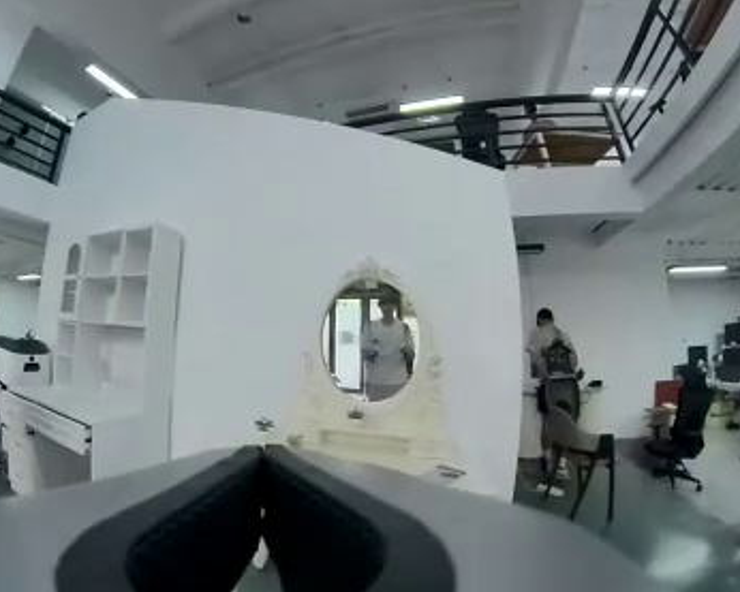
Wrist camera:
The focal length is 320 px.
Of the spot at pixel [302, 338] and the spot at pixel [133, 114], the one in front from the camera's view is the spot at pixel [302, 338].
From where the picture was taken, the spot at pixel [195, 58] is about 4.1 metres away.
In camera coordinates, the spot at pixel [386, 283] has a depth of 1.6 metres.
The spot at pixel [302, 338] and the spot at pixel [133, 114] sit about 2.7 metres from each other.
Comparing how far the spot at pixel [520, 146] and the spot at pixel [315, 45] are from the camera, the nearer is the spot at pixel [520, 146].
